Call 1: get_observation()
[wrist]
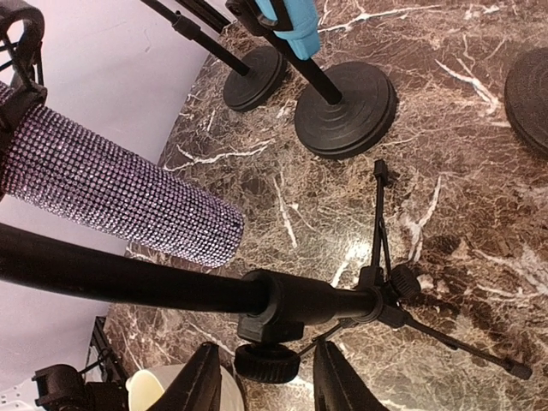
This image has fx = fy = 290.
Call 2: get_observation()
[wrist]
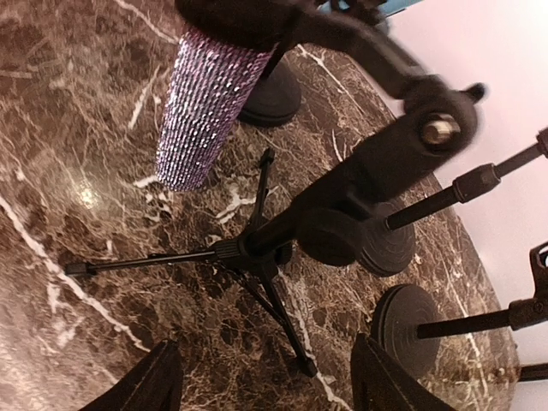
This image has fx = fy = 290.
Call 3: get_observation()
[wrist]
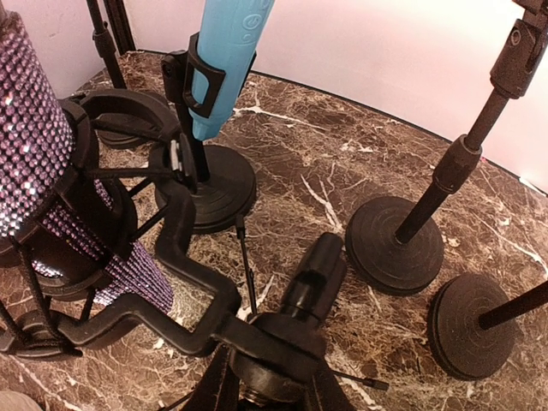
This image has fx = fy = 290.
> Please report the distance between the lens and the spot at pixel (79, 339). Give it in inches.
Approximately 2.4 inches.
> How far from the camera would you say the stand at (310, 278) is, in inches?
Approximately 2.5 inches.
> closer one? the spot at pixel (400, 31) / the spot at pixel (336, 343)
The spot at pixel (336, 343).
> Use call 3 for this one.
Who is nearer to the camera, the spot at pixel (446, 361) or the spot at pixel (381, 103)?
The spot at pixel (446, 361).
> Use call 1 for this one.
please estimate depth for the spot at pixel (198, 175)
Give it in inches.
Approximately 16.7 inches.
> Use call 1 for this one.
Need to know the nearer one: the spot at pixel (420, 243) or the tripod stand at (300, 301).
The tripod stand at (300, 301).
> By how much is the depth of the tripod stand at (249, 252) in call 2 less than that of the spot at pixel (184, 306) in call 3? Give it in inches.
3.3 inches.
